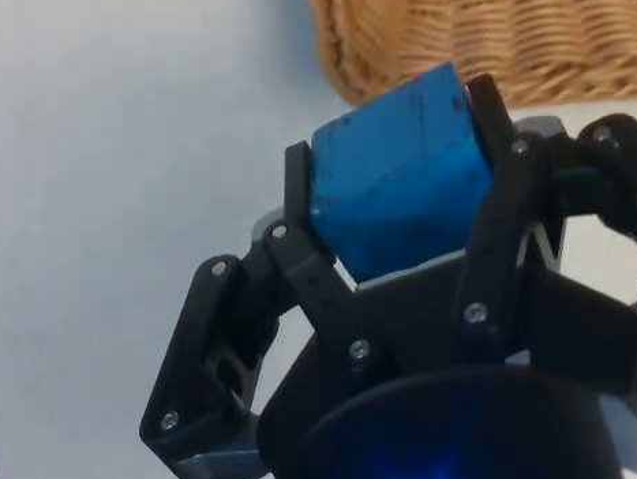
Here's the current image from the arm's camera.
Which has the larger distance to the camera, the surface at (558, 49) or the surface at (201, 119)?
surface at (201, 119)
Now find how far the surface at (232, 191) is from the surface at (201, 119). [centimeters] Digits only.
4.2
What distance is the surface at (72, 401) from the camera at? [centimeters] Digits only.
51.0
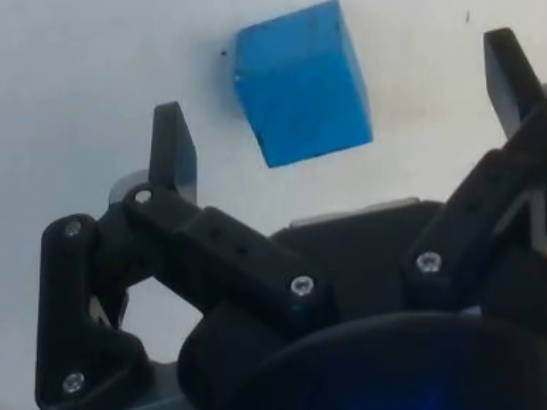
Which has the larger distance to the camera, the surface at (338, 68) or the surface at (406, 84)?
surface at (406, 84)
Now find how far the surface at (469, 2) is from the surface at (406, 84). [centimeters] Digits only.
4.8
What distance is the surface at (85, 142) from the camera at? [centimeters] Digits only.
44.2
